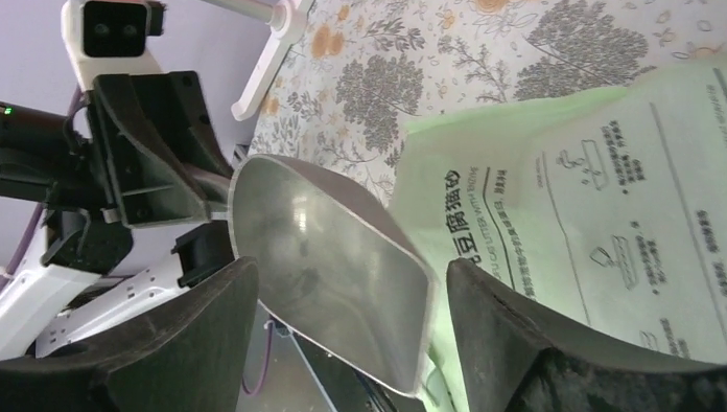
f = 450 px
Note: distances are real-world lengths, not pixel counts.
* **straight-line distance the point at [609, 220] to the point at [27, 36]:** 0.691 m.
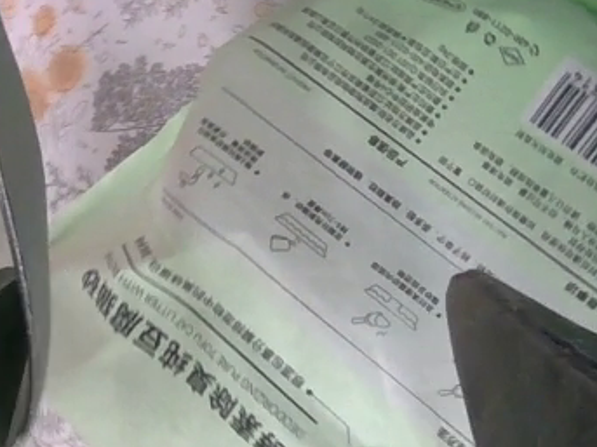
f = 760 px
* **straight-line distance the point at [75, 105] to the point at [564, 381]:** 0.426 m.
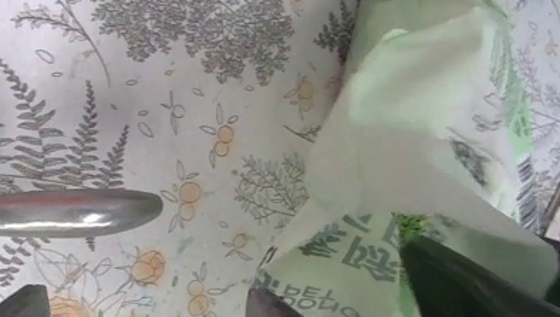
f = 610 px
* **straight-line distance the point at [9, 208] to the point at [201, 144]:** 0.111 m.
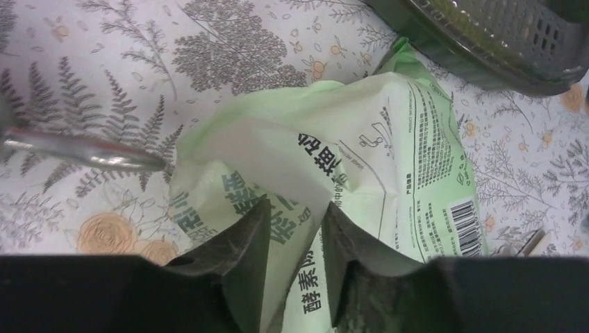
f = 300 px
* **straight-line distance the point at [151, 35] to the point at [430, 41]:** 0.238 m.
